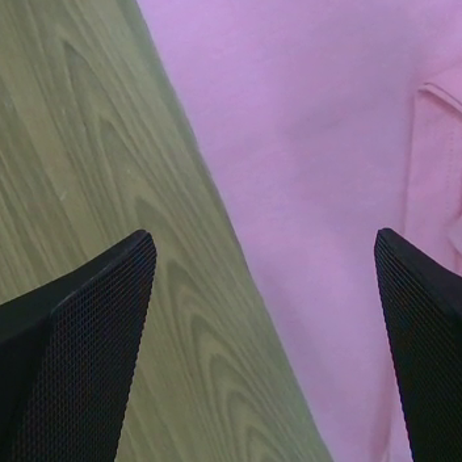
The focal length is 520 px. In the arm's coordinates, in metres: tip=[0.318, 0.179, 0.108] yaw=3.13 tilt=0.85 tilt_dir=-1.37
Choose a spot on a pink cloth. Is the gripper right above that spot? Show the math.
Pink cloth: at (381, 59)
Going straight down, the gripper lands at: (317, 207)
Offset right in the image ≈ 0.030 m
Offset up in the image ≈ 0.065 m
Image right, in the arm's axes = (cos(yaw), sin(yaw)) = (cos(3.13), sin(3.13)) = (-1.000, 0.012)
Image up, in the arm's axes = (-sin(yaw), cos(yaw)) = (-0.012, -1.000)
Move = offset right * image right + offset up * image up = 0.030 * (-1.000, 0.012) + 0.065 * (-0.012, -1.000) = (-0.031, -0.065) m
New position = tip + move = (0.318, 0.179) + (-0.031, -0.065) = (0.287, 0.114) m
Distance to move = sqrt((-0.031)^2 + (-0.065)^2) = 0.072 m
Lined up (within 0.02 m)? 0.072 >= 0.02, so no
